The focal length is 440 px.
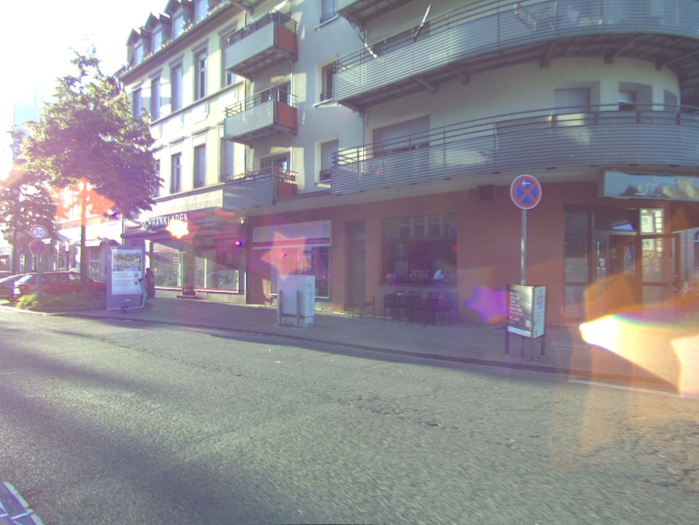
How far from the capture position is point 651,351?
826cm

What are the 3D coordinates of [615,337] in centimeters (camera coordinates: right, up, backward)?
(570, -157, -964)

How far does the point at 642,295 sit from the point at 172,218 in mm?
18409

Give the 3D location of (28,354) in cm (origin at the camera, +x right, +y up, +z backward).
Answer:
(-583, -162, -766)

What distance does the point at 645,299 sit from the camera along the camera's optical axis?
11919 millimetres

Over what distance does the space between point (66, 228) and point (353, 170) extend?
30.3m

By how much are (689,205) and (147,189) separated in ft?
65.2

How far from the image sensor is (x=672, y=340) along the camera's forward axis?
9498mm

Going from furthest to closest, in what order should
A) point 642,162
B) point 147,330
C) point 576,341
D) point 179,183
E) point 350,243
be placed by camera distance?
1. point 179,183
2. point 350,243
3. point 147,330
4. point 642,162
5. point 576,341

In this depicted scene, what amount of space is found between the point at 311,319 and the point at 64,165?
1347cm

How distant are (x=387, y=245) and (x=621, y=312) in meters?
7.11

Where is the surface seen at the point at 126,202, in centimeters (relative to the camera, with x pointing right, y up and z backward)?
(-956, 248, -1818)

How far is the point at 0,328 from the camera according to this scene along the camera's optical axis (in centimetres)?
1159

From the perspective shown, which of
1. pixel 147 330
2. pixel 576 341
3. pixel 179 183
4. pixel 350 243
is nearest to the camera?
pixel 576 341

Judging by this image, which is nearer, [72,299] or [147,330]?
[147,330]

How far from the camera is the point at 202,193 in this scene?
2108cm

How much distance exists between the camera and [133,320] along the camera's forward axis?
14004 mm

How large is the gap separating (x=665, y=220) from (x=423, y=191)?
6.61m

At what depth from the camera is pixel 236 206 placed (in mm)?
16937

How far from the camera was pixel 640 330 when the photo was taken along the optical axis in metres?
10.9

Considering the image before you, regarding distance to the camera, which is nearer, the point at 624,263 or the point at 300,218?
the point at 624,263

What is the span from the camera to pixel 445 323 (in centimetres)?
1168

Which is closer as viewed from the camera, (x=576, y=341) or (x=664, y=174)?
(x=576, y=341)
